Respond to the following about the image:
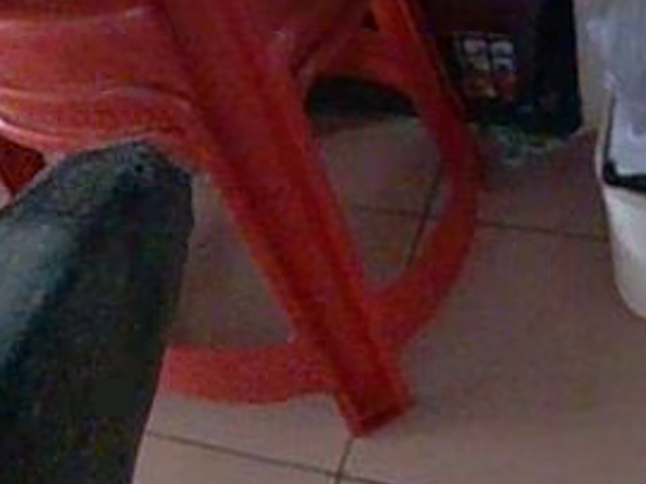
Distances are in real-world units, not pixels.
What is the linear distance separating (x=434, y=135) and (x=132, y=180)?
31.95 inches

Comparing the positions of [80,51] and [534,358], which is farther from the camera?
[534,358]

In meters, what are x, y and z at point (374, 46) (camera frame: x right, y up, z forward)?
(0.048, 0.180, 0.883)

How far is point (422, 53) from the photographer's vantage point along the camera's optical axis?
32.04 inches

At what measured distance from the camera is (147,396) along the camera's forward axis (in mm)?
96

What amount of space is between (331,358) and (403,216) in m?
0.248

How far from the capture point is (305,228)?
2.262 feet

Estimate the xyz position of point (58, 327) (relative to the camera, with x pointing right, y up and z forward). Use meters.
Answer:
(-0.019, -0.006, 0.073)

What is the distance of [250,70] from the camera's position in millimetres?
591

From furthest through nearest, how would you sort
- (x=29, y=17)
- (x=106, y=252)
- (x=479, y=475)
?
(x=479, y=475)
(x=29, y=17)
(x=106, y=252)

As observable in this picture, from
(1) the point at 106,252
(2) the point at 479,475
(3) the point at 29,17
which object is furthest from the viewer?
(2) the point at 479,475

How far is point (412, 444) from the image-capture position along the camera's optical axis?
86.6 cm

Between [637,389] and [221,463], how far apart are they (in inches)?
14.75

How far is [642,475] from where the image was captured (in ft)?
2.610

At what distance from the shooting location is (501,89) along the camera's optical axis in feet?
3.261

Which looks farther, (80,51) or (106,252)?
(80,51)

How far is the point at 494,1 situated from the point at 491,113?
0.498 ft

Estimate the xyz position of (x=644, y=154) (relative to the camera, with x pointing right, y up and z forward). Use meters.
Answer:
(0.226, 0.060, 0.657)

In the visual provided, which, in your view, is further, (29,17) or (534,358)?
(534,358)

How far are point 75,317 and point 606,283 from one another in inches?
33.94

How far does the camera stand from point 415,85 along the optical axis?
0.849 metres

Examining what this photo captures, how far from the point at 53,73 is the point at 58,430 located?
547mm

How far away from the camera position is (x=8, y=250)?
77 millimetres
